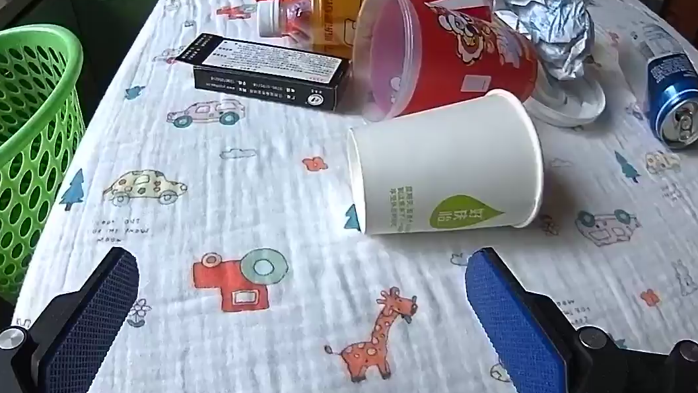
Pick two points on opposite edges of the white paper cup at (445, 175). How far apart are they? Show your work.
Actual span ≈ 5.8 cm
Edges: (442, 107), (449, 230)
Span in pixels = √((449 - 442)² + (230 - 107)²) = 123 px
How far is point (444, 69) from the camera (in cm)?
21.9
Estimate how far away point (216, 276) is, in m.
0.182
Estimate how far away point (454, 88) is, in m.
0.227
